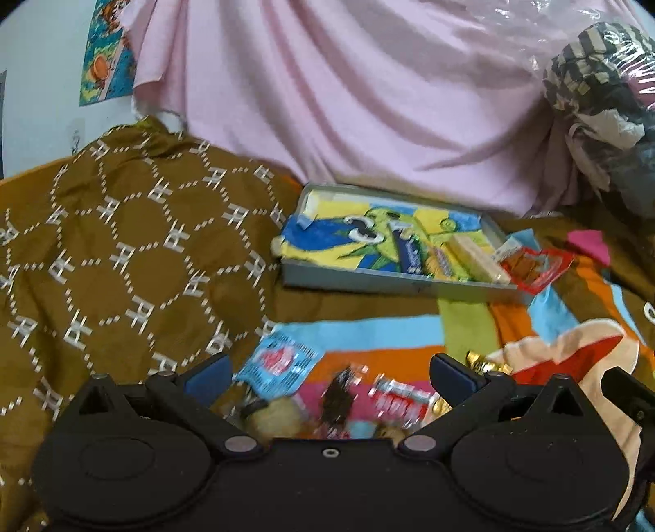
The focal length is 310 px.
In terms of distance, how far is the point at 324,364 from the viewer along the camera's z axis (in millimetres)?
308

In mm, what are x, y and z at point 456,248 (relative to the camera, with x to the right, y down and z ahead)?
(194, -53, 446)

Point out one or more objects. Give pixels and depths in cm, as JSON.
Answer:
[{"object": "pink sheet", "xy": [348, 102], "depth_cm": 48.2}, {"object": "grey tray", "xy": [369, 284], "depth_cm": 36.2}, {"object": "beige wafer bar", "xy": [477, 255], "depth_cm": 40.6}, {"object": "brown patterned cushion", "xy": [123, 253], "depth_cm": 28.6}, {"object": "red packet", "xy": [540, 264], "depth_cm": 34.2}, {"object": "light blue packet", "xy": [278, 366], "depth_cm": 28.6}]

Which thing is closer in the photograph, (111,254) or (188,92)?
(111,254)

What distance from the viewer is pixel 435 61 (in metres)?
0.445

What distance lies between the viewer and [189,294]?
0.290 metres

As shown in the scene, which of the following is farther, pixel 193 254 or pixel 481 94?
pixel 481 94

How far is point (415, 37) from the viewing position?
417mm

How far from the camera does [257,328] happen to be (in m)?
0.337

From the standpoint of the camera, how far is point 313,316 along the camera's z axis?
367 mm

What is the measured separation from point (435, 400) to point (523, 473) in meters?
0.269

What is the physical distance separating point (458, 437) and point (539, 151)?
2.370ft

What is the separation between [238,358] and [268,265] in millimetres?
118

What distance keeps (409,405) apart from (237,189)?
326 millimetres

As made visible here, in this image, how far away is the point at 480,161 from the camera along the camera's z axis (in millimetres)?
530

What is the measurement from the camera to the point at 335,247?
44.2 centimetres

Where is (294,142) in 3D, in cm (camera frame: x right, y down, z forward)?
(-6.2, -24.1, 48.9)

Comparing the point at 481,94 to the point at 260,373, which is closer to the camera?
the point at 260,373
